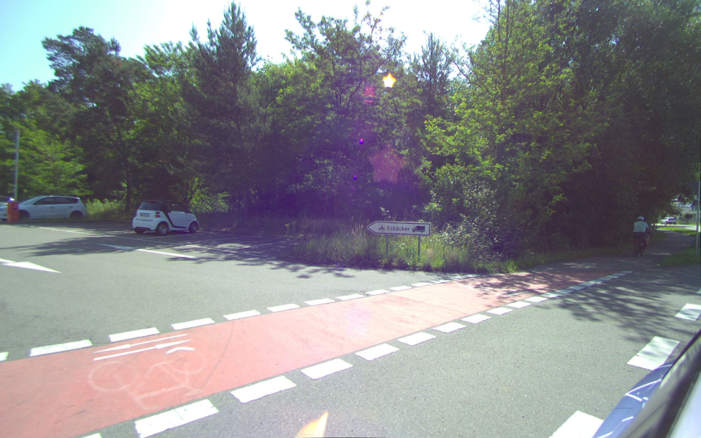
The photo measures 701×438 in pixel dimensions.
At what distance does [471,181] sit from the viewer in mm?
16911

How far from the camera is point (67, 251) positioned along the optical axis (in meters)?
10.6

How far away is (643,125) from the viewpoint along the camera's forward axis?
18110 millimetres

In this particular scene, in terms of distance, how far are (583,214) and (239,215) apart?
19146mm

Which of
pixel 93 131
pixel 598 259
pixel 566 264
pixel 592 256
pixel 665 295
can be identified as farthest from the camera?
pixel 93 131

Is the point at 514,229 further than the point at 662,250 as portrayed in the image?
No

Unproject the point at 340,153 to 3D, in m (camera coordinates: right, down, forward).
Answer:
(-0.33, -3.53, 21.72)

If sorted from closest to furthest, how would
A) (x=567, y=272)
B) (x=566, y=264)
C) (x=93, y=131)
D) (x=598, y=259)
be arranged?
(x=567, y=272)
(x=566, y=264)
(x=598, y=259)
(x=93, y=131)

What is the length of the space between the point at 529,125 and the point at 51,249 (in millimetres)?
15995

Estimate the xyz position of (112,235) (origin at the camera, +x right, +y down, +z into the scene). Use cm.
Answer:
(-965, 82, 1498)

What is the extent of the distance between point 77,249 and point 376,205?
14720mm

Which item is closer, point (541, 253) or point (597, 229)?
point (541, 253)

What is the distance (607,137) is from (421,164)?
340 inches

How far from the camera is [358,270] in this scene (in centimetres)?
960

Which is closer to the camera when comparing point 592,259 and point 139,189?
point 592,259

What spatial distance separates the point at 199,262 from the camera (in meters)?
9.84

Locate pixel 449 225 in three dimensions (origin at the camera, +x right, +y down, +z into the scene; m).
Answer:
(3.91, 0.40, 13.63)

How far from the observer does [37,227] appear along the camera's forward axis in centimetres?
1645

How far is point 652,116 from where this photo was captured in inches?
683

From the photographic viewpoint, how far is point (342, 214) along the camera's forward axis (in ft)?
70.4

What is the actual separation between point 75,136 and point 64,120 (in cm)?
113

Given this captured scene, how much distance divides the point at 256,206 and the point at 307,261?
53.2 feet

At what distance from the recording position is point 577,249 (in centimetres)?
1508
